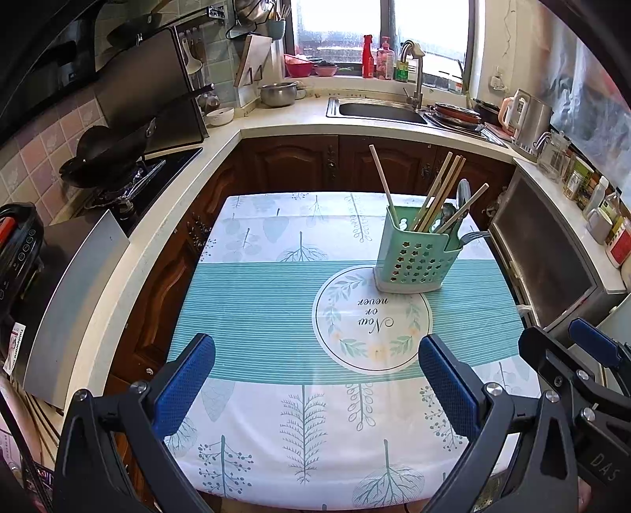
How far into the scene is the green perforated utensil holder at column 414, row 261, counting from the camera? Reply in plain English. -> The estimated depth of the green perforated utensil holder at column 414, row 261 from the camera is 0.358 m.
How far into the scene is the fork at column 473, row 237, counting from the camera? Reply in plain English. -> The estimated depth of the fork at column 473, row 237 from the camera is 0.321 m.
How far into the scene is pixel column 386, row 225, counting from the camera? Reply in plain English. -> The estimated depth of pixel column 386, row 225 from the camera is 0.364 m.
How far into the scene is pixel column 235, row 456, counting from the camera? Reply in plain English. -> The estimated depth of pixel column 235, row 456 from the camera is 0.254 m.
